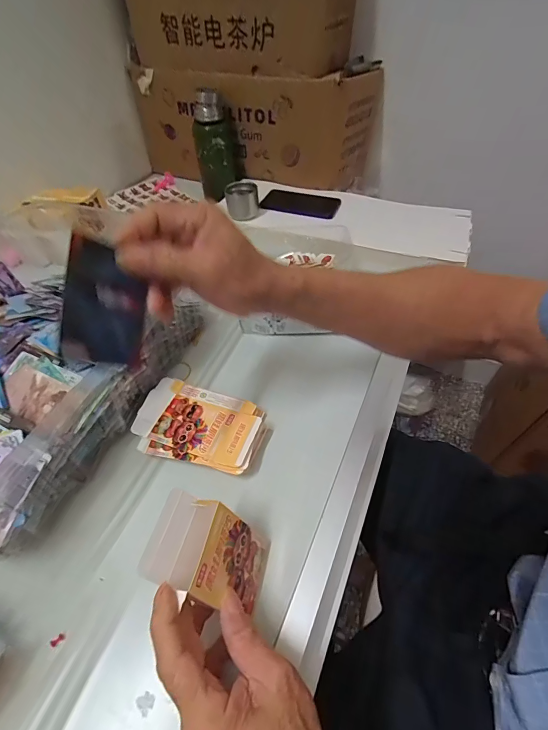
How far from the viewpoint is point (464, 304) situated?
12.89 inches

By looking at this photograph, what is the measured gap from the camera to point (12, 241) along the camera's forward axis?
0.679 metres

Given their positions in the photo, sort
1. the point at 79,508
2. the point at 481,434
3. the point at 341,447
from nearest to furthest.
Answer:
1. the point at 79,508
2. the point at 341,447
3. the point at 481,434

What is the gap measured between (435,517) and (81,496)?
0.427m

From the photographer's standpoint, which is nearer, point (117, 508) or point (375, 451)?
point (117, 508)

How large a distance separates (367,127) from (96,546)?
1.076 meters

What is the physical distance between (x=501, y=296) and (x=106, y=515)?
1.458 feet

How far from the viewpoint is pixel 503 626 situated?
0.998 ft

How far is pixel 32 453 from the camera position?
0.323 m

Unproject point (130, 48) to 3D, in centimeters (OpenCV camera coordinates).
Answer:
(-31.5, -69.3, 77.6)

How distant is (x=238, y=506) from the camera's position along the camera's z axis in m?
0.400

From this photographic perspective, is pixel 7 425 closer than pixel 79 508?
Yes

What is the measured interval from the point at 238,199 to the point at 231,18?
323 mm

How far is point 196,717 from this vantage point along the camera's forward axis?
0.691ft

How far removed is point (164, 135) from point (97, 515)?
0.896 meters

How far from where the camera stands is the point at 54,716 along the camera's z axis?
0.896ft

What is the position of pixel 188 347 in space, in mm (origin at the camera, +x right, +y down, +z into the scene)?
(-127, -26, 525)

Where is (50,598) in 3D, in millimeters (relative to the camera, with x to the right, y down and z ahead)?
(-203, 212, 321)

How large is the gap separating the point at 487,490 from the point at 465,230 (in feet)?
2.043

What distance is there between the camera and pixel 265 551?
33.1 cm

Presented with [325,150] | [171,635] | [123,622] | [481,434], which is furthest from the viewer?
[481,434]

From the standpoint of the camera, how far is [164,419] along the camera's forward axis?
1.373 ft

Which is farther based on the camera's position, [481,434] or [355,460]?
[481,434]
